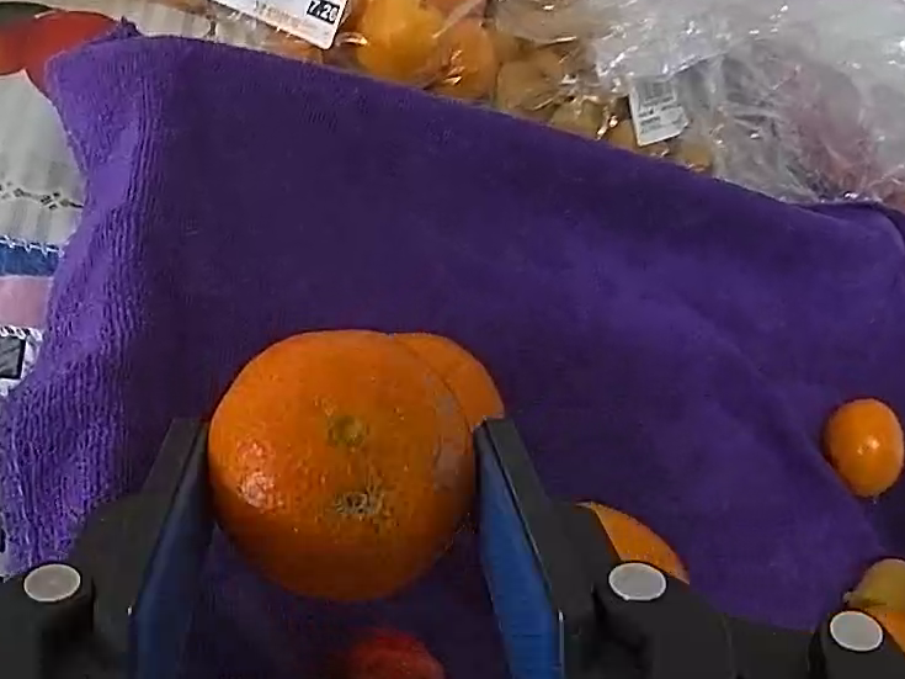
Estimate the camera's range to the purple towel. Measure in inches. Answer in JSON. -> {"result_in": 9.3}
The large orange @ (344, 477) width, in inches? Answer in JSON. -> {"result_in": 1.5}
what is distance of the large orange @ (344, 477) to the camera
Measure in inches. Answer in JSON. -> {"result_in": 3.8}
how far between the purple towel @ (672, 333) and the large orange @ (344, 477)
Measure in inches. Answer in JSON. -> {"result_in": 7.1}
